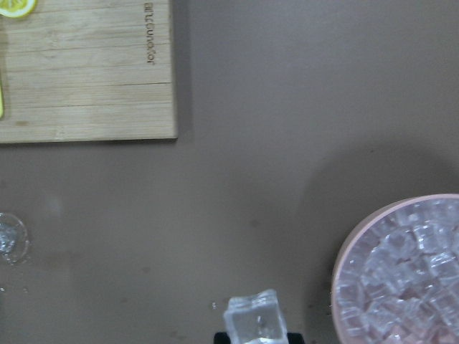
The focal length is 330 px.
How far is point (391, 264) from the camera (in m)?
0.33
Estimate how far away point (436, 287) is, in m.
0.33
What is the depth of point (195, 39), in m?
0.39
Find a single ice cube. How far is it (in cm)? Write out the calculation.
Location: (252, 324)
Edge pixels: (226, 328), (283, 315)
Size in the image = √((283 − 226)² + (328 − 315)²) = 58 px
Actual size ≈ 2.6 cm
Distance = focal length × actual size / size in the image = 330 × 2.6 / 58 = 14.8 cm
